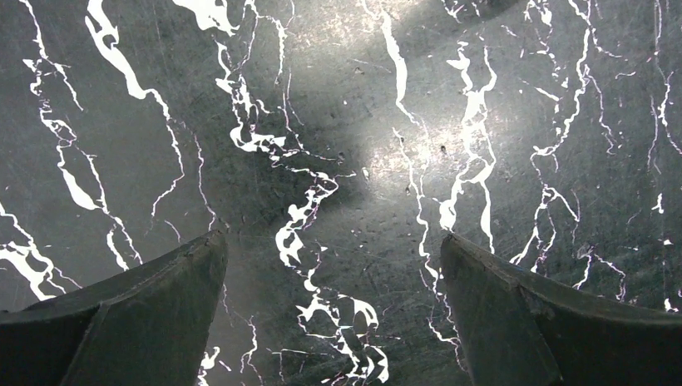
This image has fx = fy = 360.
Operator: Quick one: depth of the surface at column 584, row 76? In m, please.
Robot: 0.224
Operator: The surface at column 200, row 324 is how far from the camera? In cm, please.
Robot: 11.9
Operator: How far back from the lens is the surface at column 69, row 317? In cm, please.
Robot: 6.2
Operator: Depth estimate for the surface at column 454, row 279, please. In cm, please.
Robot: 13.4
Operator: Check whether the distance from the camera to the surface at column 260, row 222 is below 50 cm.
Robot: yes
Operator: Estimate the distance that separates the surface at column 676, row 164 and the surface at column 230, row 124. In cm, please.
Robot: 30.2
